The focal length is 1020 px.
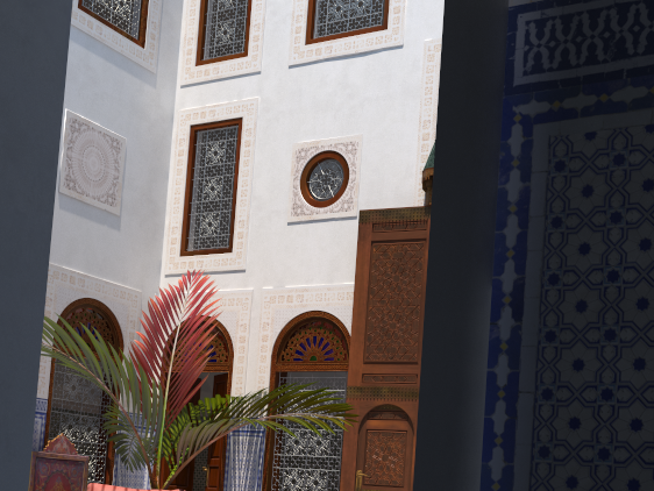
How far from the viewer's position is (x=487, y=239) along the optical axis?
1049mm

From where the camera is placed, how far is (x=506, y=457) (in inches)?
39.2

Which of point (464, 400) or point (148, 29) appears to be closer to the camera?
point (464, 400)

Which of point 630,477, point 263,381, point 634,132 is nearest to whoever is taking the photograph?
point 630,477

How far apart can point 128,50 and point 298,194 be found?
5.24 feet

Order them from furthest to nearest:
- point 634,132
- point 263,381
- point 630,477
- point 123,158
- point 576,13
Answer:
point 123,158 → point 263,381 → point 576,13 → point 634,132 → point 630,477

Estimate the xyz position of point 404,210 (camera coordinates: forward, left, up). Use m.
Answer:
(6.51, -0.49, 0.21)

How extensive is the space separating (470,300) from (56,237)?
19.9 feet

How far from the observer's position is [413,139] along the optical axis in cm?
671

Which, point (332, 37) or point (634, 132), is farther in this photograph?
point (332, 37)

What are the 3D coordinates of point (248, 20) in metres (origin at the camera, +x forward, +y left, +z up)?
(7.71, 0.55, 1.57)

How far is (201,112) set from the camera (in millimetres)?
7732

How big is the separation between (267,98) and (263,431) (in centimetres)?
234

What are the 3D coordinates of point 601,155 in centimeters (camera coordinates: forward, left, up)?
(103, -27, 9)

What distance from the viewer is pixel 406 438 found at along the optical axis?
20.1ft

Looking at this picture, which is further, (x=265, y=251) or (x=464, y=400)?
(x=265, y=251)

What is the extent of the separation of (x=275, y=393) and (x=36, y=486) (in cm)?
168

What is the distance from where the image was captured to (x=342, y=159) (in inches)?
274

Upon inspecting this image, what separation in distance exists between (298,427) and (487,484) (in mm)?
8505

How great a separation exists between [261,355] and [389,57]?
2125mm

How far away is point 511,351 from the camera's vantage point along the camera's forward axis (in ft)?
3.36

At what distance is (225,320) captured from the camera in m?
7.16

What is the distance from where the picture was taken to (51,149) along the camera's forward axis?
144cm
